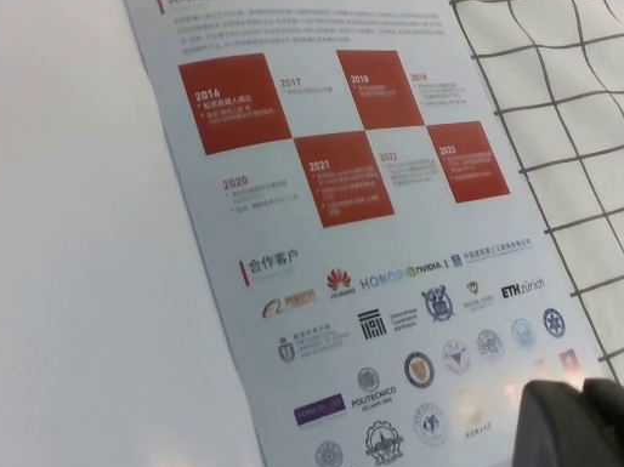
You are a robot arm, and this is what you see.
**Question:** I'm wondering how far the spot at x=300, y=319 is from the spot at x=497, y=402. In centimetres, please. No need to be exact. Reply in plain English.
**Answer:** Straight-line distance, the spot at x=497, y=402 to the spot at x=300, y=319: 12 cm.

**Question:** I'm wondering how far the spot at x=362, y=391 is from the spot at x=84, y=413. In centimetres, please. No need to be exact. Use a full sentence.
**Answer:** Measured in 3D, the distance from the spot at x=84, y=413 to the spot at x=362, y=391 is 13 cm.

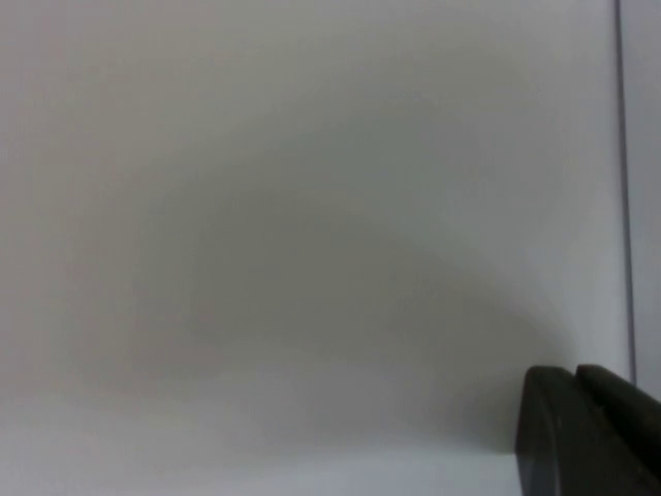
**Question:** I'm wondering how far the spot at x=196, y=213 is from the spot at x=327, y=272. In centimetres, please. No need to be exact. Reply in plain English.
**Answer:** Straight-line distance, the spot at x=327, y=272 to the spot at x=196, y=213: 3 cm.

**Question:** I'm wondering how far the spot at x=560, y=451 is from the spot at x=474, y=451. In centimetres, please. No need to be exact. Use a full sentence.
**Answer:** Measured in 3D, the distance from the spot at x=474, y=451 to the spot at x=560, y=451 is 5 cm.

